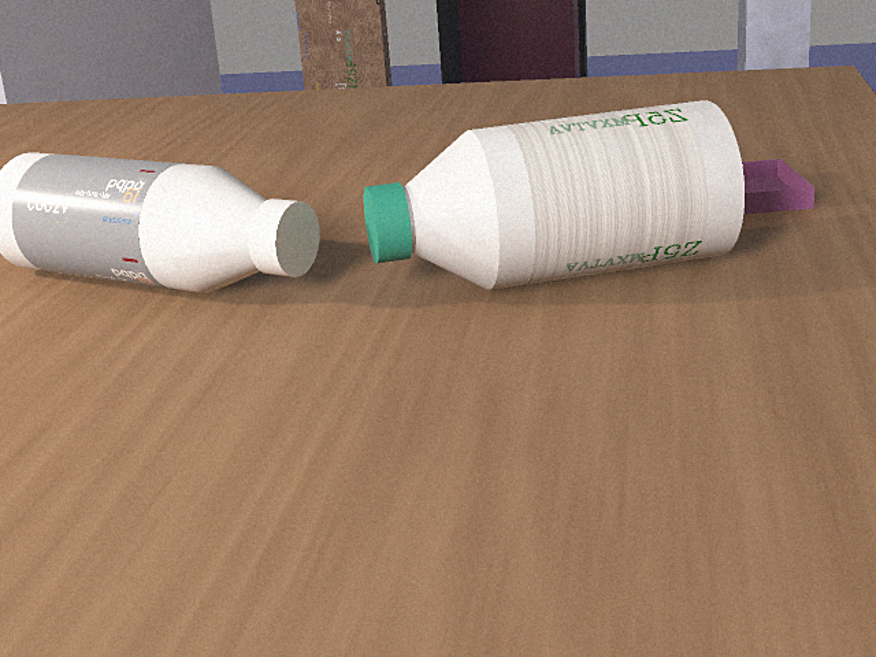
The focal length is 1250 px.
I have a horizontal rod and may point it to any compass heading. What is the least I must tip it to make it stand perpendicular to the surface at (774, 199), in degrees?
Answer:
About 0 deg
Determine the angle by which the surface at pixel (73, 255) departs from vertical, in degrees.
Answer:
About 19 deg
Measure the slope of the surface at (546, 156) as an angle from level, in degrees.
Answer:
About 41 deg
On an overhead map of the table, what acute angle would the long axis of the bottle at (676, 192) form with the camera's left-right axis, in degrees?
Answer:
About 13 deg
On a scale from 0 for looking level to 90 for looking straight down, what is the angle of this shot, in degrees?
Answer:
About 22 deg
